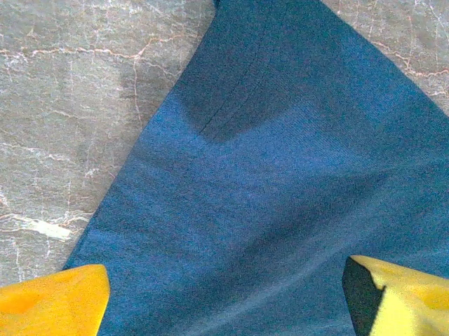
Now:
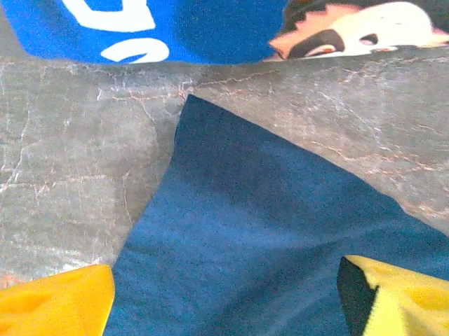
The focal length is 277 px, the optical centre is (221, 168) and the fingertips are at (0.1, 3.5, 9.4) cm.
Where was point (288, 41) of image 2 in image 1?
out of view
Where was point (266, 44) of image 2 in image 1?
out of view
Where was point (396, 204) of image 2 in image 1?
out of view
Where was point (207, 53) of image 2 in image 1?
out of view
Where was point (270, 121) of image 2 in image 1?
[333, 6]
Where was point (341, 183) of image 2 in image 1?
[408, 98]
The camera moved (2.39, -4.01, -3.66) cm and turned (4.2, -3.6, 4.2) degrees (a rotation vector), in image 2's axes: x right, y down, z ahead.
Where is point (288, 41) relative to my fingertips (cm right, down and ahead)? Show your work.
Same point in image 1: out of view, so can't triangulate
Depth ~ 9.6 cm
Right of the camera = (x - centre x) * depth / focal length = (288 - 221) * 9.6 / 277 = 2.3 cm
Down from the camera = (y - centre y) * depth / focal length = (41 - 168) * 9.6 / 277 = -4.4 cm
Offset = (right, down, depth) - fingertips = (2.3, -4.4, 9.6) - (0.1, 3.5, 9.4) = (2.2, -7.9, 0.2) cm
Between the fingers? no
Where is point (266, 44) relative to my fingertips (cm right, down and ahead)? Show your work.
Same point in image 1: out of view, so can't triangulate
Depth ~ 9.7 cm
Right of the camera = (x - centre x) * depth / focal length = (266 - 221) * 9.7 / 277 = 1.6 cm
Down from the camera = (y - centre y) * depth / focal length = (44 - 168) * 9.7 / 277 = -4.3 cm
Offset = (right, down, depth) - fingertips = (1.6, -4.3, 9.7) - (0.1, 3.5, 9.4) = (1.5, -7.8, 0.3) cm
Between the fingers? no
